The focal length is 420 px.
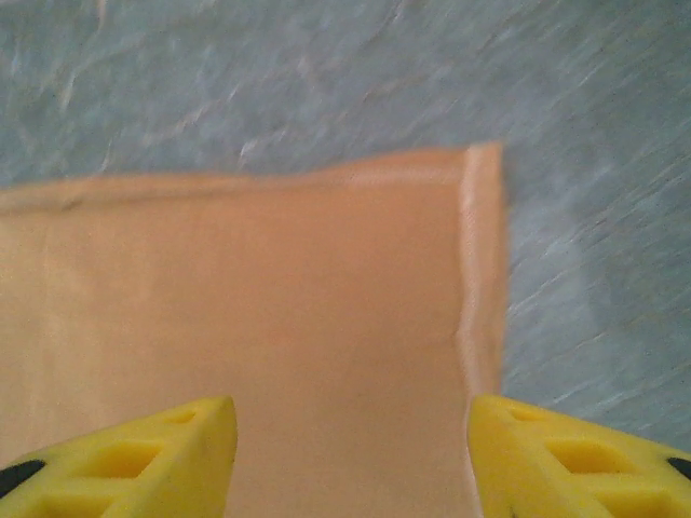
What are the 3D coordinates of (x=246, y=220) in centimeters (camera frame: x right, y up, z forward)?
(-6.2, 2.1, 25.4)

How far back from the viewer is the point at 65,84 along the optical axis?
0.933ft

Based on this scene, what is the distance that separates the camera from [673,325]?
0.213 meters

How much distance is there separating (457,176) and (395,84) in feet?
0.218

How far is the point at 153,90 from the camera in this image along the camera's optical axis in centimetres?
27.3

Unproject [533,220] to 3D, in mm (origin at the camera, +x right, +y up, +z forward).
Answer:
(100, 19, 229)

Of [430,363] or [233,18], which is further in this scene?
[233,18]

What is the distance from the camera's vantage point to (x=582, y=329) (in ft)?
0.720

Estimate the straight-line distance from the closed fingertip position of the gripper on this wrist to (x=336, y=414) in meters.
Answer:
0.151

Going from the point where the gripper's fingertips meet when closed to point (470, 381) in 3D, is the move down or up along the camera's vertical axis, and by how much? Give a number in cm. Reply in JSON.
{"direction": "down", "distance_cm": 3.2}

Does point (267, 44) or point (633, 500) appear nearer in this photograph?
point (633, 500)

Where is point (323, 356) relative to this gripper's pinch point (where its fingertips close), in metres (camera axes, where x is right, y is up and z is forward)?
(-0.015, -0.022, 0.145)

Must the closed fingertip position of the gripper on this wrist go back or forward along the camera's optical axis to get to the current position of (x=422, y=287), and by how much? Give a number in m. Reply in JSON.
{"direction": "forward", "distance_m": 0.141}

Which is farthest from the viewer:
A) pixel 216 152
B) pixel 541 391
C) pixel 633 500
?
pixel 216 152

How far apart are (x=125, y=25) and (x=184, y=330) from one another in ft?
0.686

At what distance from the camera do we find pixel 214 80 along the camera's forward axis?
0.267 metres

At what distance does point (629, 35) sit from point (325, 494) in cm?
30.4

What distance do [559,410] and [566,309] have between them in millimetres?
53

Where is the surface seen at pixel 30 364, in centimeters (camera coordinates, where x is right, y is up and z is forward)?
(-20.4, -6.9, 26.6)

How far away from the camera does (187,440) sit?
70 mm

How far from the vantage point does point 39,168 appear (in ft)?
0.920

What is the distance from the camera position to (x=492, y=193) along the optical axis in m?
0.234

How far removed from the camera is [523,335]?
0.734 feet

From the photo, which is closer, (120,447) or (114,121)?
(120,447)

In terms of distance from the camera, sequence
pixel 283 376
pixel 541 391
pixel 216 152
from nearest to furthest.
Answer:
pixel 541 391
pixel 283 376
pixel 216 152

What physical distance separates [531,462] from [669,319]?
0.666 feet

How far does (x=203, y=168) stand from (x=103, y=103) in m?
0.089
